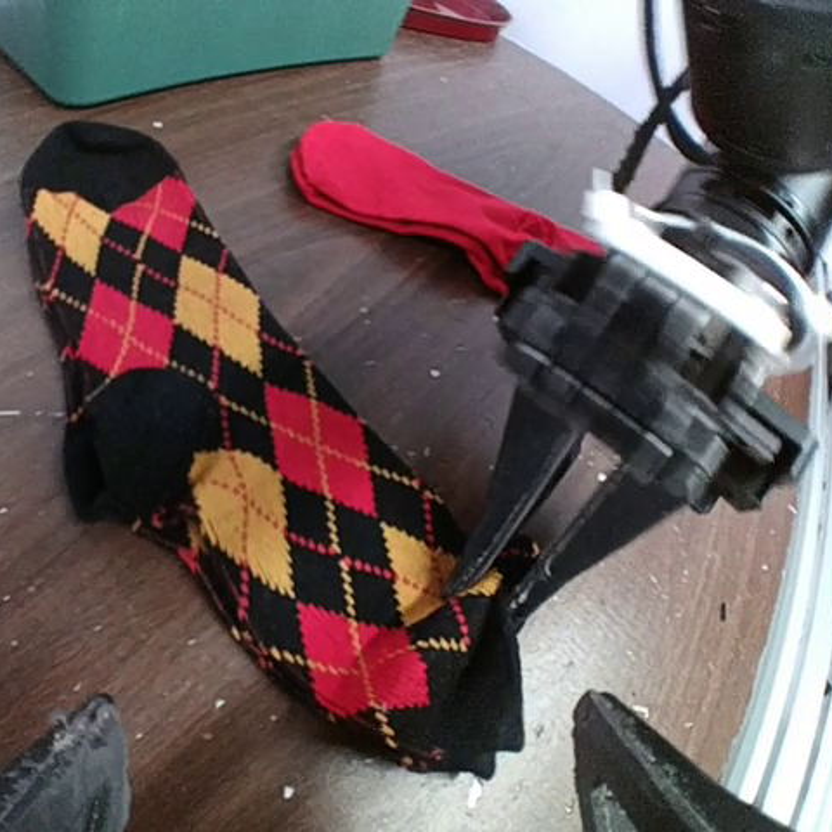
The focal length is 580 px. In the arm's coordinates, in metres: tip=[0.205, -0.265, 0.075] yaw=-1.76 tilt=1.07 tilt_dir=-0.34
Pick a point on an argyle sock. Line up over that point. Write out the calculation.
Argyle sock: pixel (243, 451)
Spot straight below the gripper: (290, 751)
Error right in the image ~ -0.021 m
Error up in the image ~ 0.089 m
Image right, in the arm's axes = (cos(yaw), sin(yaw)) = (cos(-1.76), sin(-1.76)) = (-0.188, -0.982)
Image up, in the arm's axes = (-sin(yaw), cos(yaw)) = (0.982, -0.188)
Move = error right * image right + error up * image up = -0.021 * (-0.188, -0.982) + 0.089 * (0.982, -0.188) = (0.091, 0.004) m
New position = tip + move = (0.205, -0.265) + (0.091, 0.004) = (0.296, -0.261) m
Length of the move = sqrt(0.091**2 + 0.004**2) = 0.091 m
Already lined up (within 0.02 m)? 0.091 >= 0.02, so no
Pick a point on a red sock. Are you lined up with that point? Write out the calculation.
Red sock: pixel (416, 191)
Spot straight below the gripper: (290, 751)
Error right in the image ~ 0.048 m
Error up in the image ~ 0.263 m
Image right, in the arm's axes = (cos(yaw), sin(yaw)) = (cos(-1.76), sin(-1.76)) = (-0.188, -0.982)
Image up, in the arm's axes = (-sin(yaw), cos(yaw)) = (0.982, -0.188)
Move = error right * image right + error up * image up = 0.048 * (-0.188, -0.982) + 0.263 * (0.982, -0.188) = (0.249, -0.097) m
New position = tip + move = (0.205, -0.265) + (0.249, -0.097) = (0.454, -0.362) m
Length of the move = sqrt(0.249**2 + (-0.097)**2) = 0.267 m
Lined up (within 0.02 m)? 0.267 >= 0.02, so no
